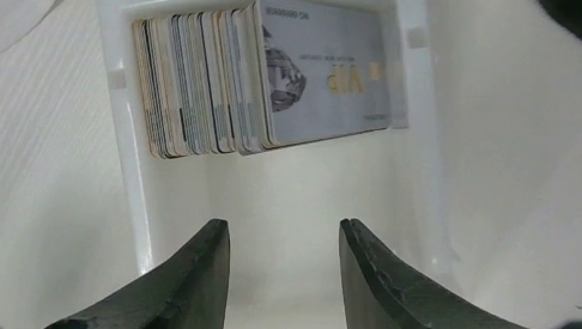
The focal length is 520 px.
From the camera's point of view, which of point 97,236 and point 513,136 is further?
point 97,236

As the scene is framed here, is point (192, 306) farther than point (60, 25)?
No

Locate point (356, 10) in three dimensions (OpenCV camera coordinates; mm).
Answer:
(28, -67, 226)

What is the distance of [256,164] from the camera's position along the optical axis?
27.1 centimetres

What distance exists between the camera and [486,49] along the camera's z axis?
0.833ft

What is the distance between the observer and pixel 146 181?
7.79 inches

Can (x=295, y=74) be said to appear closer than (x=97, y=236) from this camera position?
Yes

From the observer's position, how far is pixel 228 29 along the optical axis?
19.2cm

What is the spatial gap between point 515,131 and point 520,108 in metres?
0.011

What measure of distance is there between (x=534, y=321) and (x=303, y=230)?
0.419 ft

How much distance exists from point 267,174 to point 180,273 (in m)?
0.172

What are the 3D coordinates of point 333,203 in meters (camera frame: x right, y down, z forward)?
(0.022, 0.021, 0.269)

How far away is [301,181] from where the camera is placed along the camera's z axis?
10.60 inches

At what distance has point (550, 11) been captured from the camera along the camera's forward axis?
0.787 feet

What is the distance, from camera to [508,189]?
260mm

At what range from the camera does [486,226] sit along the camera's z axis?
26.3 centimetres

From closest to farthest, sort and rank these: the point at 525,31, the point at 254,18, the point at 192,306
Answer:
the point at 192,306
the point at 254,18
the point at 525,31

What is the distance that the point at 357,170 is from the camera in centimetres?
26.6

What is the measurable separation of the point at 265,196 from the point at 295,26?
102mm

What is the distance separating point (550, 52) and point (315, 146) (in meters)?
0.123

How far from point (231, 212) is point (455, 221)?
0.380 feet

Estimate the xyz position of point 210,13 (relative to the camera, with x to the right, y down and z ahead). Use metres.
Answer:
(-0.030, -0.056, 0.193)

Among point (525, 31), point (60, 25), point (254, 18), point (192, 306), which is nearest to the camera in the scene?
point (192, 306)
